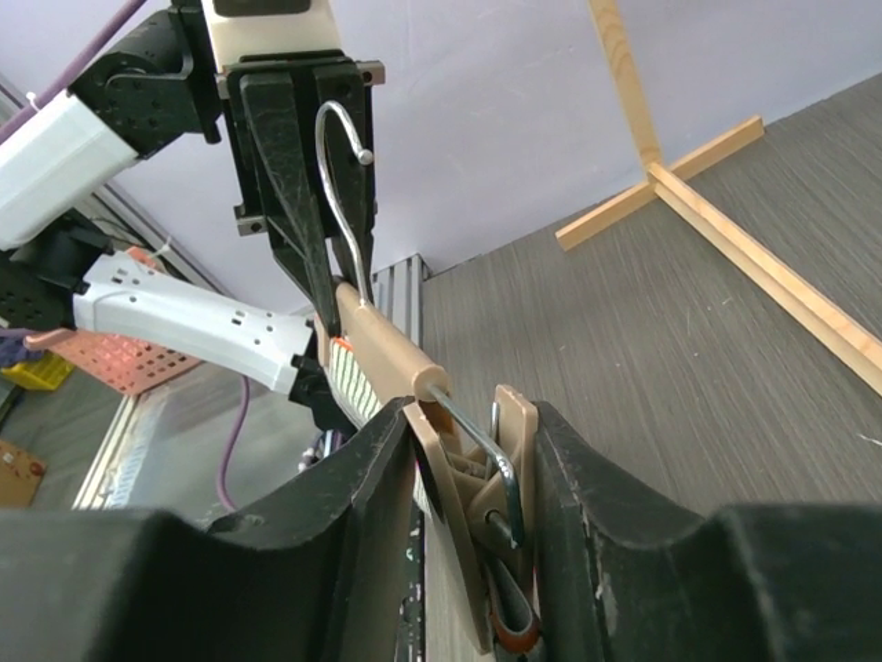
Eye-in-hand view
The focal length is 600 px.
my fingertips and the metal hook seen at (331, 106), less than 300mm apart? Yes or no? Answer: yes
